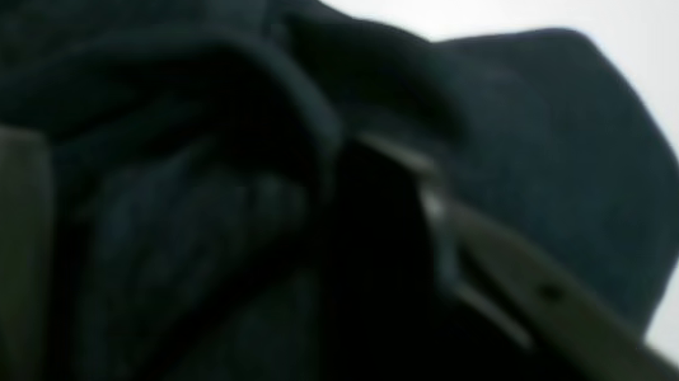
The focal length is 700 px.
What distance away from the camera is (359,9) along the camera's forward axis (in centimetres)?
21.3

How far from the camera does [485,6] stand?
215 mm

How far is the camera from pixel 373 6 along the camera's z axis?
0.701ft

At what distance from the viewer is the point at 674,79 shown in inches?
8.17

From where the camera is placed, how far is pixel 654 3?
0.216 m

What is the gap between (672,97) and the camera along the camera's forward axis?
0.205 metres

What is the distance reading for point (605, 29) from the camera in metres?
0.213
